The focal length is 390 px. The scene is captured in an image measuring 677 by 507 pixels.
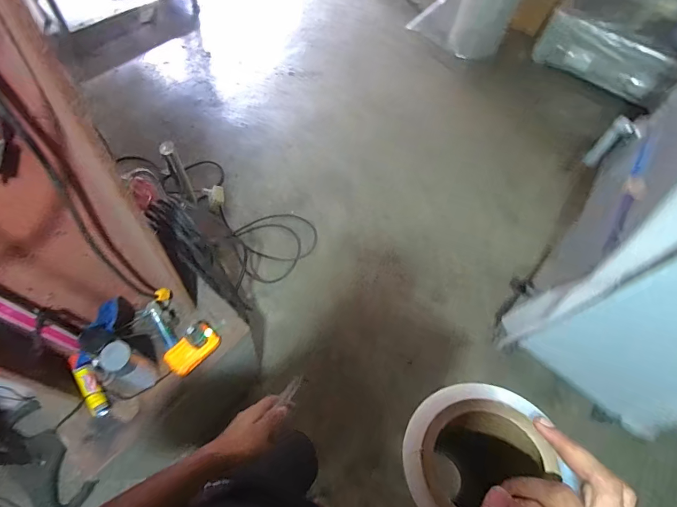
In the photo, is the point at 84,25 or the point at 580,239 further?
the point at 84,25

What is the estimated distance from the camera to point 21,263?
656mm

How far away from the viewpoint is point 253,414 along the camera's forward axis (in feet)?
1.915

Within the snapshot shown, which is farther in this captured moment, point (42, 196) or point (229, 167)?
point (229, 167)

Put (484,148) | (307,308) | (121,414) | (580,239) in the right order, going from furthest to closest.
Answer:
(484,148), (307,308), (580,239), (121,414)

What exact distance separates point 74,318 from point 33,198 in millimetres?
375

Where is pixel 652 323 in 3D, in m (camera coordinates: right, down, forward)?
(1.015, 0.230, 1.416)

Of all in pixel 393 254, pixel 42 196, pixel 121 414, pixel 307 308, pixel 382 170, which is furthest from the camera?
pixel 382 170

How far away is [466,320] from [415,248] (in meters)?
0.383

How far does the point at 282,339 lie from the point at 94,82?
1728mm

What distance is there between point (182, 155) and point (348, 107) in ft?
3.362

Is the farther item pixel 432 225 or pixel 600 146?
pixel 432 225

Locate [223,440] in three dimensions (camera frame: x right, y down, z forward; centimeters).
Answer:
(-16.5, 26.4, 54.4)

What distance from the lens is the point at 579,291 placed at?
1.091 metres

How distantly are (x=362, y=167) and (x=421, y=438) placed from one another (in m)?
1.849

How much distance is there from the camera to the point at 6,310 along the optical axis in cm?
62.2

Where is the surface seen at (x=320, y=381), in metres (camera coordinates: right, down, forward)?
(-0.074, 0.492, 1.519)

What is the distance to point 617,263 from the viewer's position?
3.169 ft

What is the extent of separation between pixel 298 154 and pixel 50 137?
5.098 ft

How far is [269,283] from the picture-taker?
1663 millimetres

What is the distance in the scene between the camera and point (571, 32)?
234.7 cm

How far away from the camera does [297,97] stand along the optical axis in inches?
90.84

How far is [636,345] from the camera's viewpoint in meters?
1.446
